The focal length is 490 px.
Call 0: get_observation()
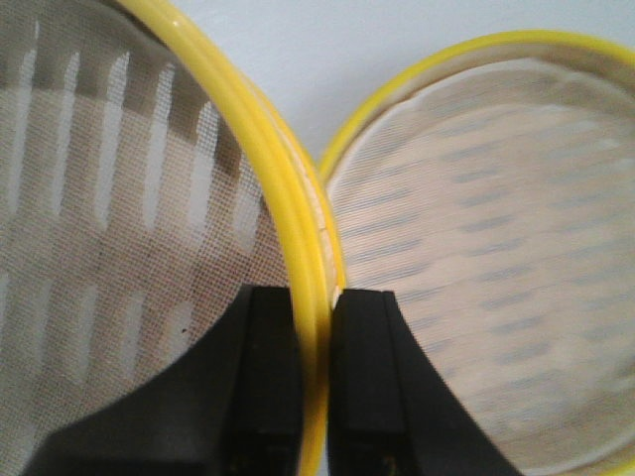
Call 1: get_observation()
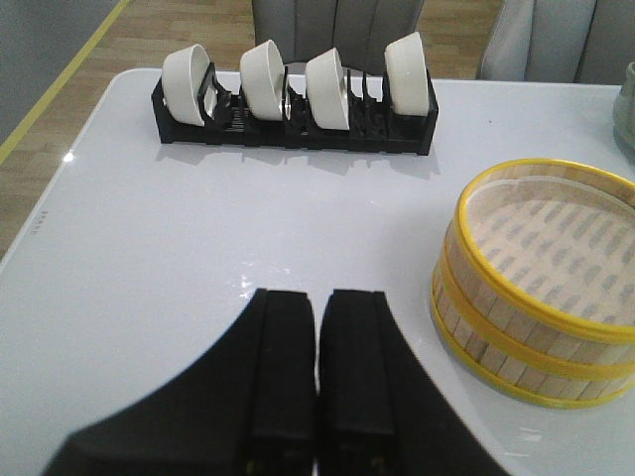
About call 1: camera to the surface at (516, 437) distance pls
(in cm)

43.6

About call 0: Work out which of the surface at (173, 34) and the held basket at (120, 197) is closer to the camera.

surface at (173, 34)

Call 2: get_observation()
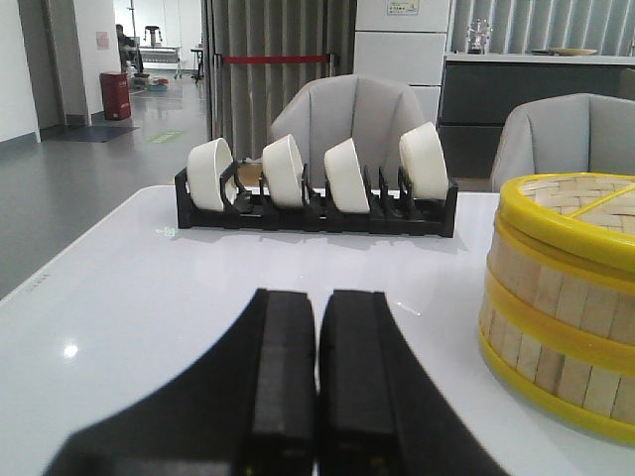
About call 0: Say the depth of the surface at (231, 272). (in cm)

14.3

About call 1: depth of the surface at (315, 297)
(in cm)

53.6

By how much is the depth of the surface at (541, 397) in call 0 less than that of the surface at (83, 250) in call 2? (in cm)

38.8

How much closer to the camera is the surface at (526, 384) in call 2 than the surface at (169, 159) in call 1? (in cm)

31.5

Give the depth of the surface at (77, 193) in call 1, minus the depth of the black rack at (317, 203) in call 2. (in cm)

-10.9

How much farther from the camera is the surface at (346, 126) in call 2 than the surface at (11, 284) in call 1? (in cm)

100.2

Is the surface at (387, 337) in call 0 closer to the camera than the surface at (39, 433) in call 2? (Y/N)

Y.

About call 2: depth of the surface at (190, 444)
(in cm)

6.9

